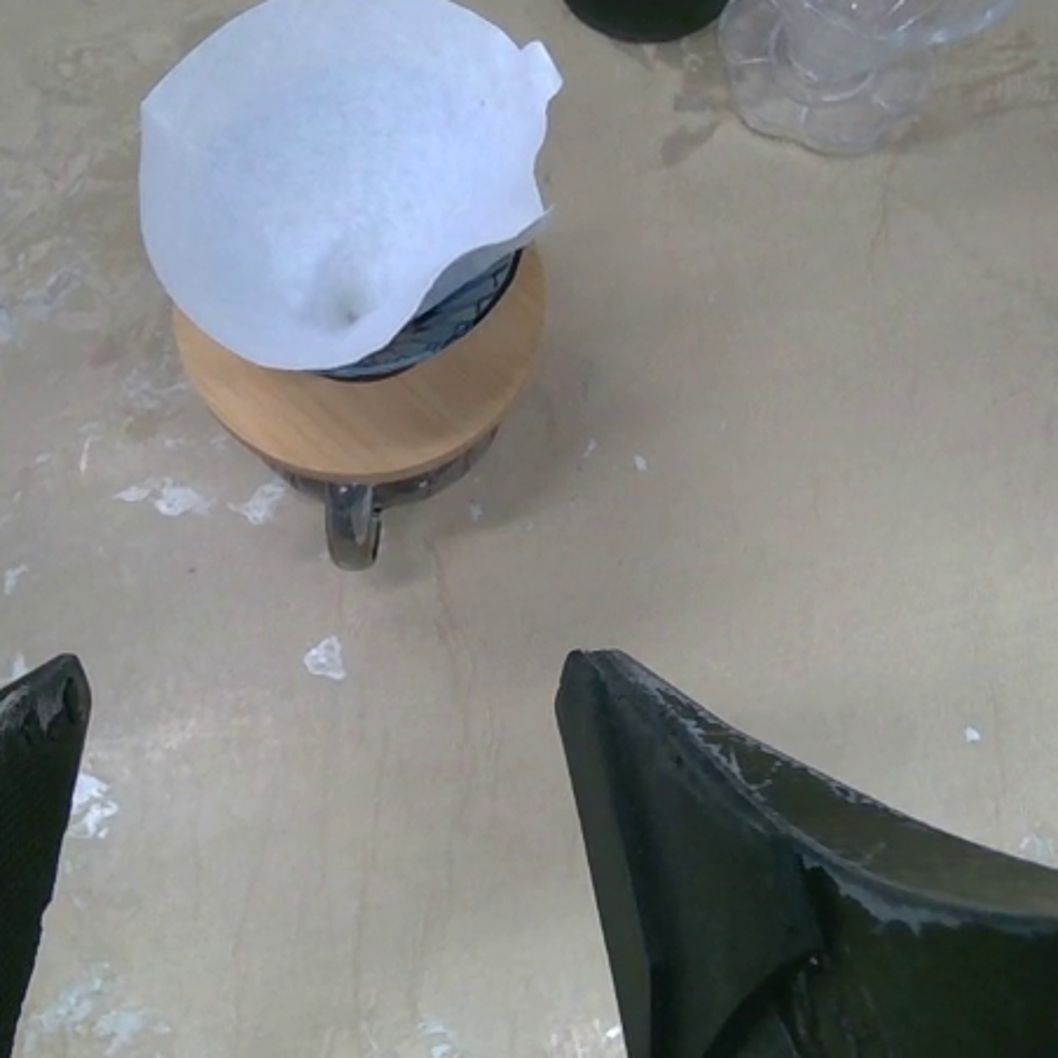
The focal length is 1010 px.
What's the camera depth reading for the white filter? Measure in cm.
It's about 28.9 centimeters away.
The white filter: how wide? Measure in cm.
The white filter: about 11.1 centimeters.
